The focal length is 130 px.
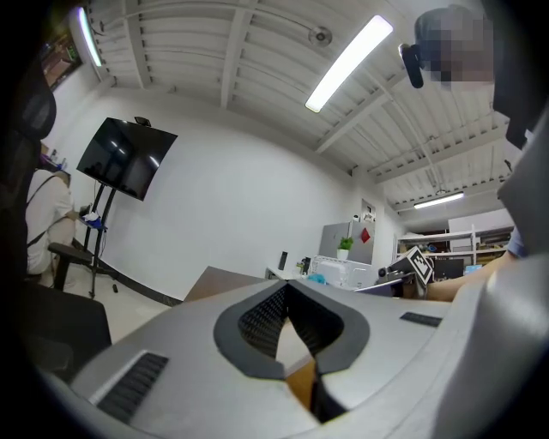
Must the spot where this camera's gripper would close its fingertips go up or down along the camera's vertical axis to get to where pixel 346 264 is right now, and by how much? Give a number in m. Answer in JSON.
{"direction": "down", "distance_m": 0.275}

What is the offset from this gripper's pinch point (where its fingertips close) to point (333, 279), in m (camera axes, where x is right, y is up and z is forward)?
(0.329, -0.378, 0.677)

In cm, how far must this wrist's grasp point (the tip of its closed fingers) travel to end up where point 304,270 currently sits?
127.1

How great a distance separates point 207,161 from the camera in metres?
1.32

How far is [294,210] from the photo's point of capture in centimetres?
168.4

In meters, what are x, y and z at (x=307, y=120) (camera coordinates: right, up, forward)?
(0.357, 1.402, 1.637)

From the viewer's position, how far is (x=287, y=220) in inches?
63.86

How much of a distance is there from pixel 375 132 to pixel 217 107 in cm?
234.8

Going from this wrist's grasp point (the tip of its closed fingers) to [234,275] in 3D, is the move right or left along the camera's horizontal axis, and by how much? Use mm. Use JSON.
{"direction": "left", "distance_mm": 327}

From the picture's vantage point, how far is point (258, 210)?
1.49 m

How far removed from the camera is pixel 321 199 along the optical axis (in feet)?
6.21

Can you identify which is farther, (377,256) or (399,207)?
(399,207)

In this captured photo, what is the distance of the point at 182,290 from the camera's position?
40.39 inches

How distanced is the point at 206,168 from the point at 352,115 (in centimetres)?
190.4

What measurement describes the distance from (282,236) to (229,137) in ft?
4.78

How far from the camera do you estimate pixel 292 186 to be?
5.651 feet

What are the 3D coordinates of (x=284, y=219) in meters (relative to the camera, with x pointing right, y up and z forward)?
(0.015, -0.047, 1.608)

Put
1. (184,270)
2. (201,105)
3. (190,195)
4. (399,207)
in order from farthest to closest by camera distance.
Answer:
(399,207), (201,105), (190,195), (184,270)

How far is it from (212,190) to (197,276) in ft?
3.07

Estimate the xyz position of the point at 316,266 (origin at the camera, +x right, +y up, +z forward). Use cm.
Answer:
(27.8, -42.1, 100.3)

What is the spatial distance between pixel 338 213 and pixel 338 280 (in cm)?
150.9

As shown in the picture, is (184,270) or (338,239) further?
(338,239)

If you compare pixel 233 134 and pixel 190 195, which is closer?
pixel 190 195

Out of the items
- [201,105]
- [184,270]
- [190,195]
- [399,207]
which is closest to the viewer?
[184,270]

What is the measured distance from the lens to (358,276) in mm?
760

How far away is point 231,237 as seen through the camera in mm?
1327

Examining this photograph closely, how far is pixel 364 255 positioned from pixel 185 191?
2171 mm
